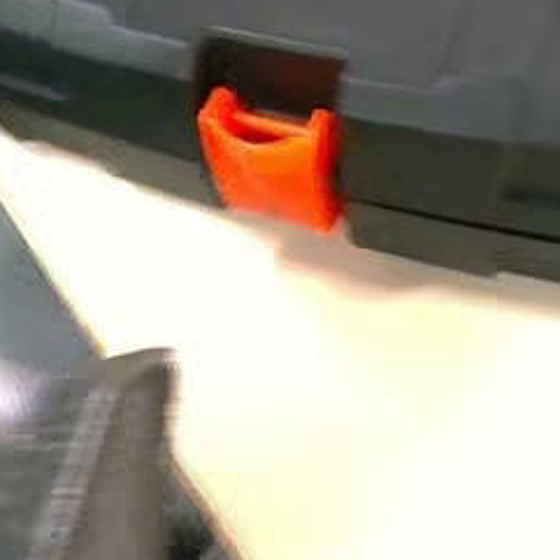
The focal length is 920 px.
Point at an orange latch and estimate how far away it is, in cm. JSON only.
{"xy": [268, 161], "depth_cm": 19.8}
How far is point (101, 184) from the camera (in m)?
0.279
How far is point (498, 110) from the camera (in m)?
0.185
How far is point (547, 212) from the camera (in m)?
0.198
